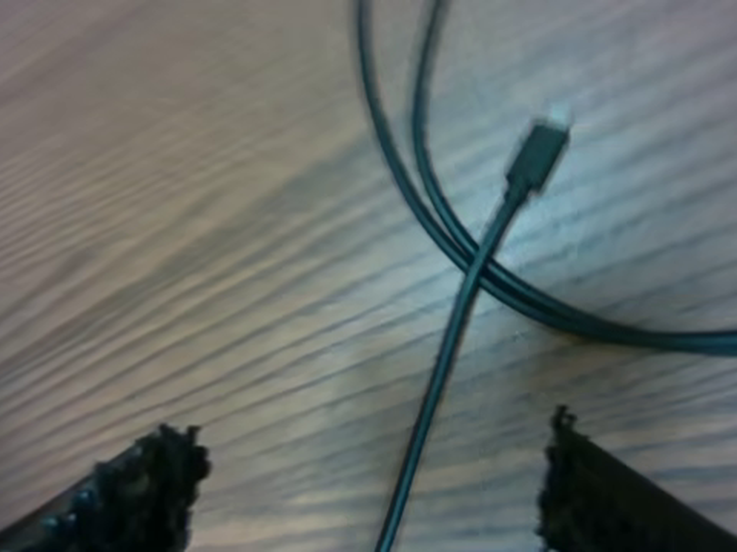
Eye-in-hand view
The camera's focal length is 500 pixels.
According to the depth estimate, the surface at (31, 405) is 8.8 in from the camera.
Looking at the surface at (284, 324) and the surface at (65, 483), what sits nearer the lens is the surface at (284, 324).
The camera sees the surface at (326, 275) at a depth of 7.1 in.
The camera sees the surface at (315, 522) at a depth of 7.0 in.
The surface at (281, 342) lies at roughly 7.3 in from the camera.
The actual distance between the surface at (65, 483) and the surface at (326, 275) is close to 5.9 in.
